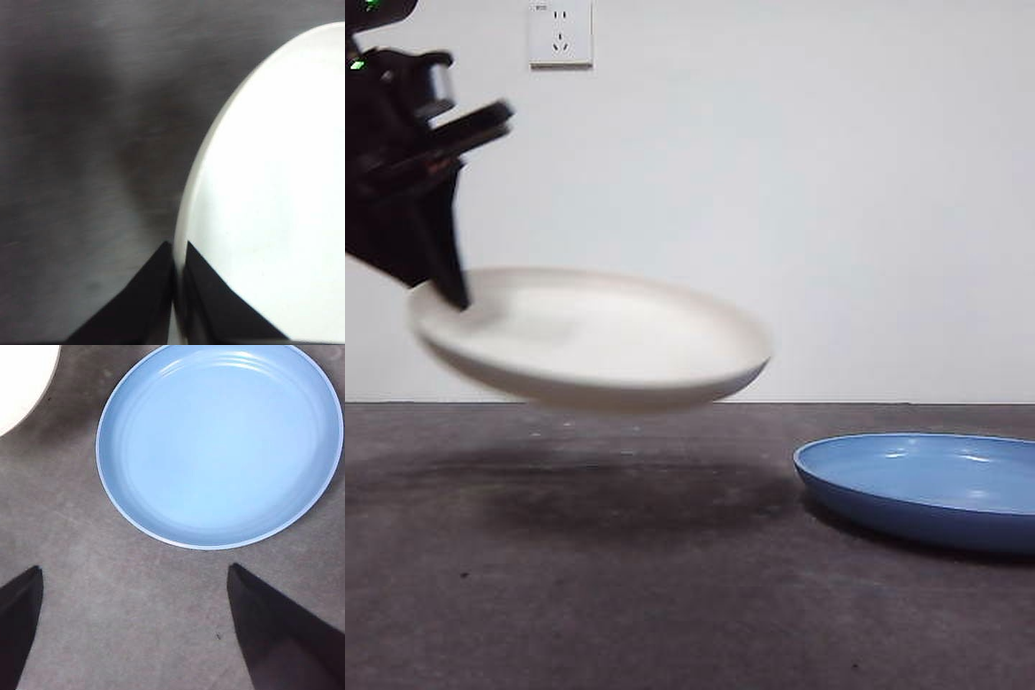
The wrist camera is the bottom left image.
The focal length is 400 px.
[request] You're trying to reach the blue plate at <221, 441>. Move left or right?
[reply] right
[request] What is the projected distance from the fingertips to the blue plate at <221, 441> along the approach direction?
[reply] 0.232 m
